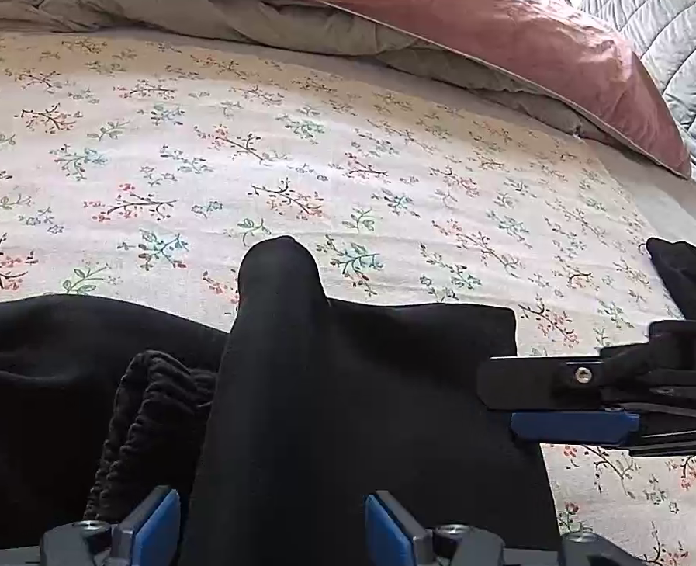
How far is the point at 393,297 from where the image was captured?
1.239 ft

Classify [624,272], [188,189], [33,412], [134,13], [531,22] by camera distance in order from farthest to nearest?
[531,22] > [134,13] > [624,272] > [188,189] > [33,412]

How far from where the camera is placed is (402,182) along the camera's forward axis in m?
0.523

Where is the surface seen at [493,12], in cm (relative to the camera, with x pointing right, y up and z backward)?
(23.4, 42.3, -81.2)

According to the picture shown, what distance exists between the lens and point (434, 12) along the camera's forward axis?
772 millimetres

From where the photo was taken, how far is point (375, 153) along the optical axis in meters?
0.553

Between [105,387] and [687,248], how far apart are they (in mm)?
645

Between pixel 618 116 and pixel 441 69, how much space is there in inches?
14.25

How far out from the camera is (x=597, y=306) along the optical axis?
47.8 cm

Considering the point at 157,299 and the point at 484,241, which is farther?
the point at 484,241

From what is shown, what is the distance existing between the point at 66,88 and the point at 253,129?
18.3cm

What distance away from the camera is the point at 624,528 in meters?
0.289

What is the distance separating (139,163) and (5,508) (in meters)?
0.315

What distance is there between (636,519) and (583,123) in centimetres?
79.4

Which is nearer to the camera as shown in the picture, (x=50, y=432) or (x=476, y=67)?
(x=50, y=432)

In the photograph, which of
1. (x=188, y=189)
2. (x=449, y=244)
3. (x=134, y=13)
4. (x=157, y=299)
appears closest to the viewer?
(x=157, y=299)

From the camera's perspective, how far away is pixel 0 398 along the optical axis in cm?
15.5

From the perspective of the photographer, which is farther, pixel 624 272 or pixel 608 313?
pixel 624 272

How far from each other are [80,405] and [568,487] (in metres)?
0.261

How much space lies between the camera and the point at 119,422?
0.552 ft

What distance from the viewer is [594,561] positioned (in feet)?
0.271

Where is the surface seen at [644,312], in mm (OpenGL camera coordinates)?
(289, -19, -512)

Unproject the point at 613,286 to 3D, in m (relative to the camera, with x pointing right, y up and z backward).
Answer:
(0.259, 0.004, -0.525)
